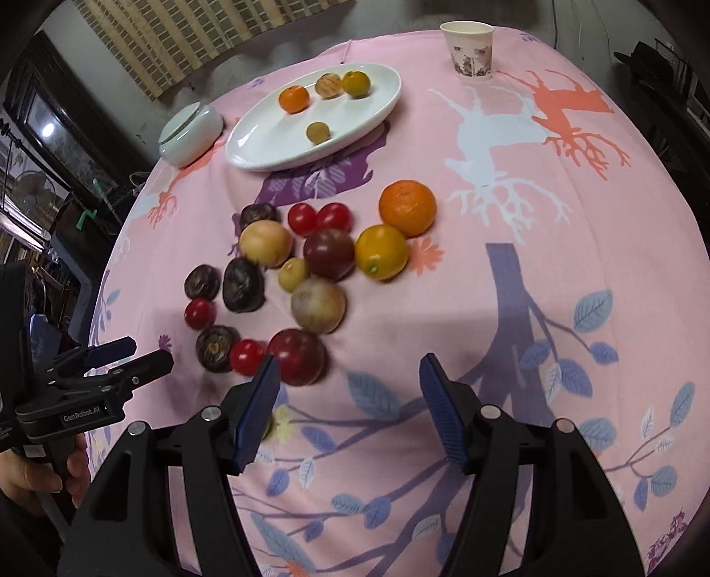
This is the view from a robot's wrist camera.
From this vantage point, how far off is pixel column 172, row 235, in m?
The camera is 0.330 m from pixel column 172, row 235.

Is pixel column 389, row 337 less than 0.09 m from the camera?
No.

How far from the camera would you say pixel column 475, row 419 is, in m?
0.071 m, roughly.

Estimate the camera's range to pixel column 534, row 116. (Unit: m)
About 0.208 m.

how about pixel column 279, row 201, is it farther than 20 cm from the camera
Yes.

